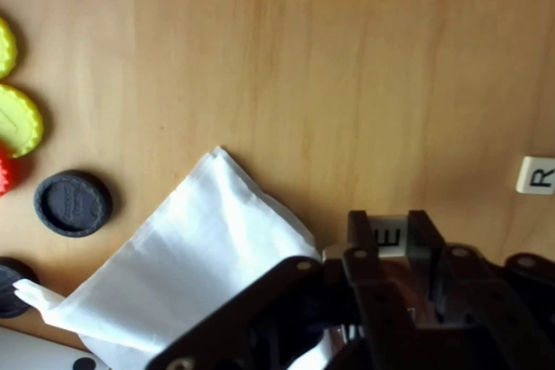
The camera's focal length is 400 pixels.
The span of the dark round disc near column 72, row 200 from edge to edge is 1.2 in.
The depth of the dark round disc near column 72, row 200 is 7.2 in.
